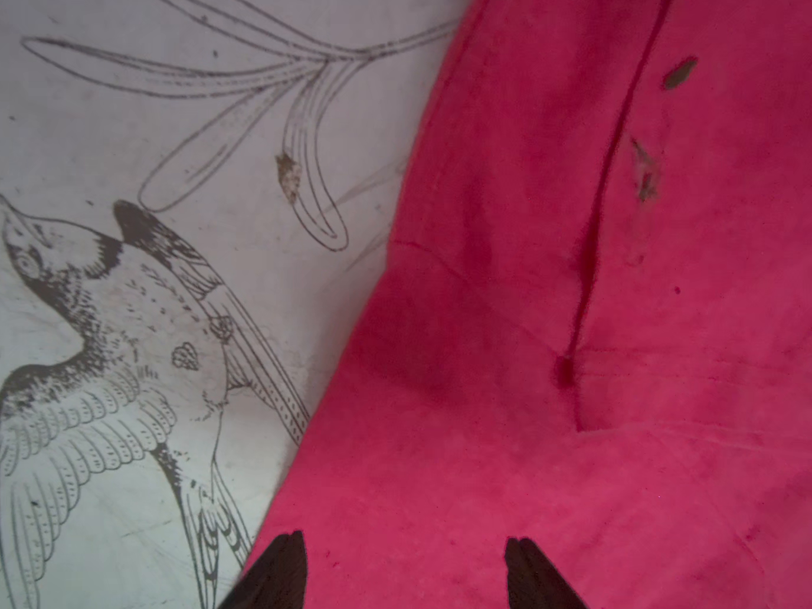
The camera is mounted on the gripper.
**how far do my fingers have to go to hit the crimson cloth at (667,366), each way
Answer in cm. Reply in plain English.**
Should be 8.0 centimetres right, 2.4 centimetres up and 4.4 centimetres forward.

